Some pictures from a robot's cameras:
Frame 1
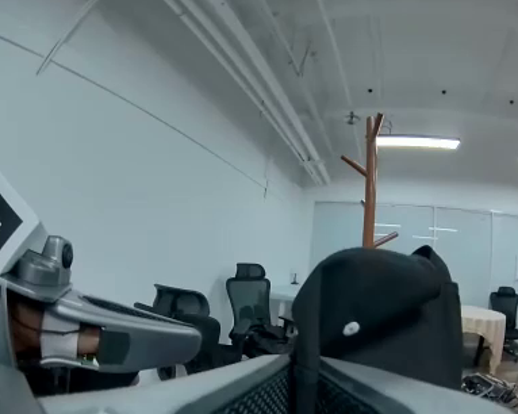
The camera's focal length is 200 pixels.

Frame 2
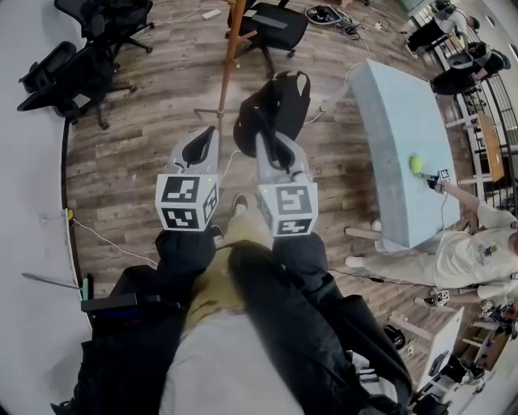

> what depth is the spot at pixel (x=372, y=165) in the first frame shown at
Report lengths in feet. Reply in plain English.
1.8 ft.
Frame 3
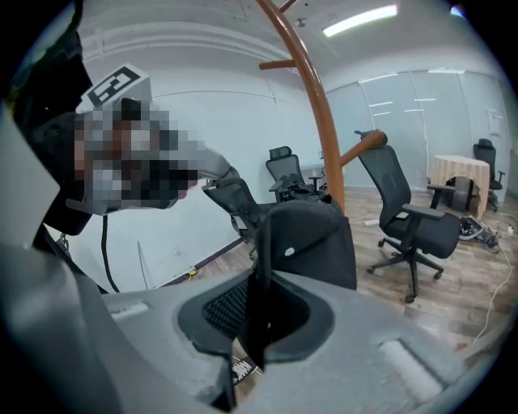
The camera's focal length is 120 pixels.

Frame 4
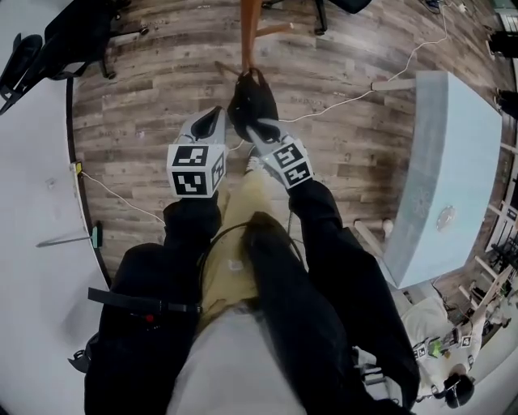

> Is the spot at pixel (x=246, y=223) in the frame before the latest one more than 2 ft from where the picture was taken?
Yes
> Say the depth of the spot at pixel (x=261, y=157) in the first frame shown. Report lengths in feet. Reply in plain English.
Roughly 9.0 ft from the viewpoint.
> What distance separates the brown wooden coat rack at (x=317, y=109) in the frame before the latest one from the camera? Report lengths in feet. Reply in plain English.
0.5 ft from the camera.
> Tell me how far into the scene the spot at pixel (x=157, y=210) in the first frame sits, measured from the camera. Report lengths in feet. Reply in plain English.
Close to 5.0 ft.
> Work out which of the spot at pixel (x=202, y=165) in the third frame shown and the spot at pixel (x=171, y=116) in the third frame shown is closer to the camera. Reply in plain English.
The nearer one is the spot at pixel (x=202, y=165) in the third frame shown.
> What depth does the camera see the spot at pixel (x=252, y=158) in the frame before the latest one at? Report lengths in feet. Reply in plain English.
Approximately 5.6 ft.
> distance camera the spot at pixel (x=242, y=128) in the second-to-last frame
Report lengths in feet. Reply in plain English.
Depth: 5.1 ft.
